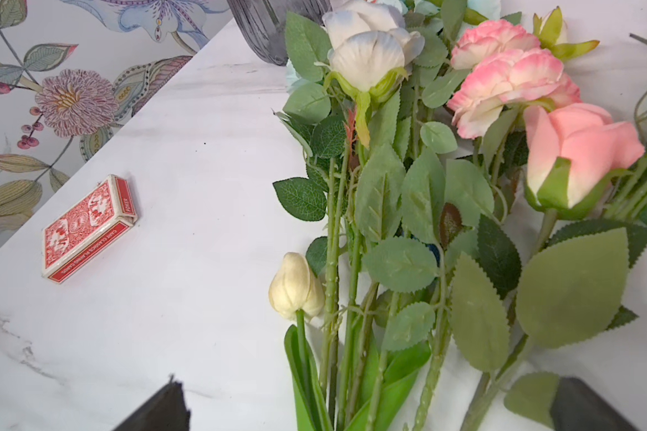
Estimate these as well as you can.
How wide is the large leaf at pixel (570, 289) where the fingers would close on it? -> 5.4 centimetres
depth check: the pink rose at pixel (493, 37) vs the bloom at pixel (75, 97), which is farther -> the bloom
